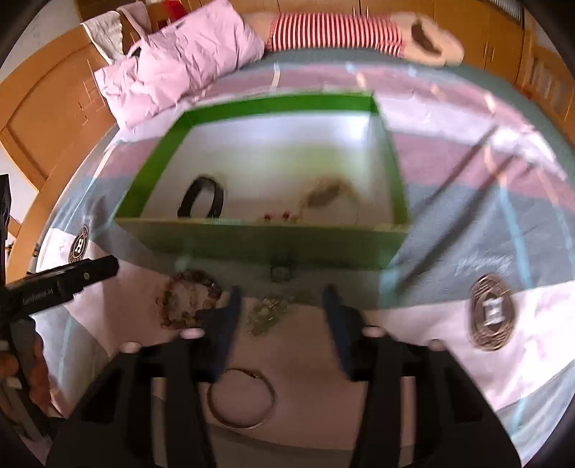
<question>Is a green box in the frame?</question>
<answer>Yes.</answer>
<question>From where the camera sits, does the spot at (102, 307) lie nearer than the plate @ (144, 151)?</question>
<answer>Not in frame.</answer>
